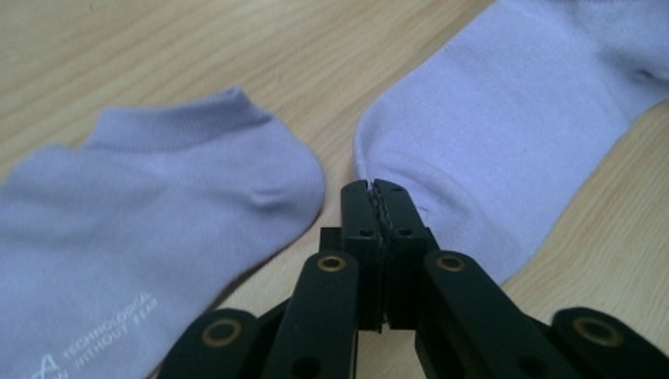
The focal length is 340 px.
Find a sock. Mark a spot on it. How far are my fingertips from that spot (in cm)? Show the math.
Where the fingertips would meet: pixel (349, 174), depth: about 10.8 cm
Sock: pixel (491, 131), depth: about 14.5 cm
Ahead = object depth - fingertip depth = 14.5 - 10.8 = 3.7 cm
Right of the fingertips: about 6.2 cm
Down from the fingertips: about -2.0 cm
Straight-line distance = sqrt(ahead^2 + right^2 + down^2) = sqrt(3.7^2 + 6.2^2 + (-2.0)^2) = 7.5 cm
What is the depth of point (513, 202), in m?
0.132
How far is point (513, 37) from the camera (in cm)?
15.9
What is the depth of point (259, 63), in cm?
16.0
